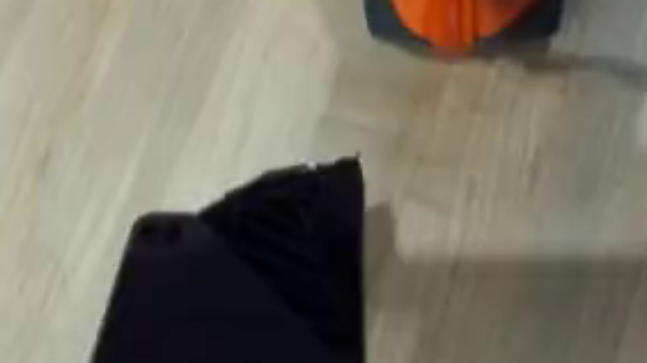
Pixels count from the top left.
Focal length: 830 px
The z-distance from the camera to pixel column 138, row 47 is 35.6 cm.
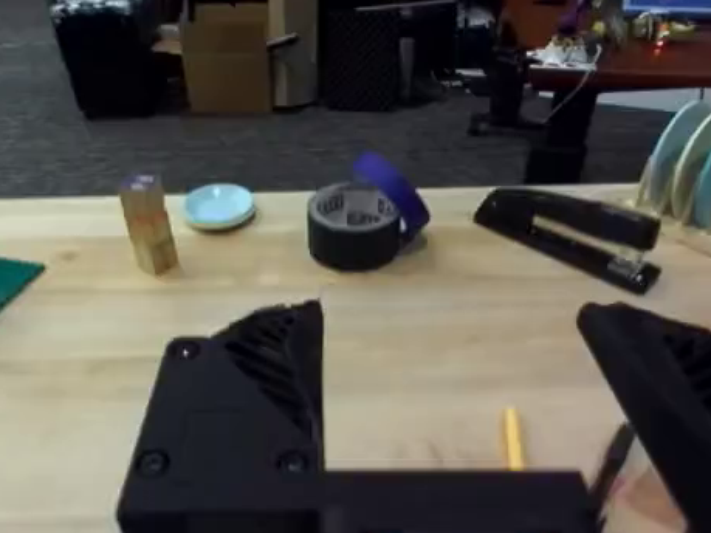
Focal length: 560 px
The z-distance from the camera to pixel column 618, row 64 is 143.0 cm.
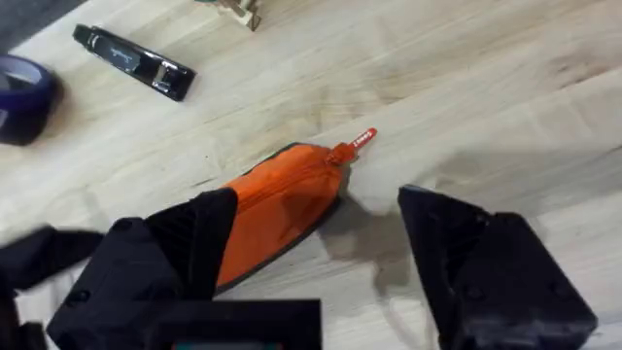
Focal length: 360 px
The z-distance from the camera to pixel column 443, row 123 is 32.1 cm.
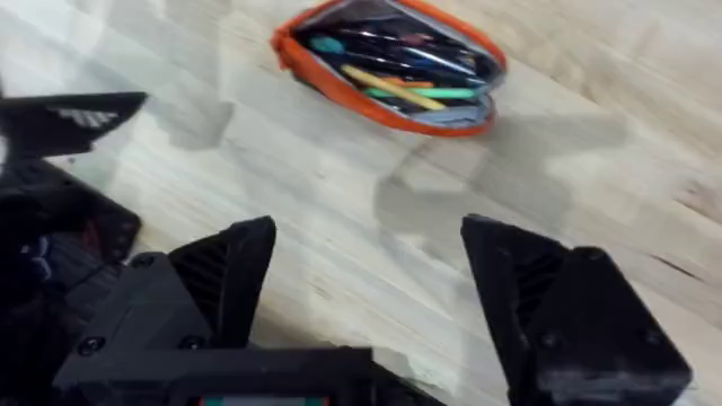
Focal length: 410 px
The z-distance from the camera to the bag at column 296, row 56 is 37.2 cm.
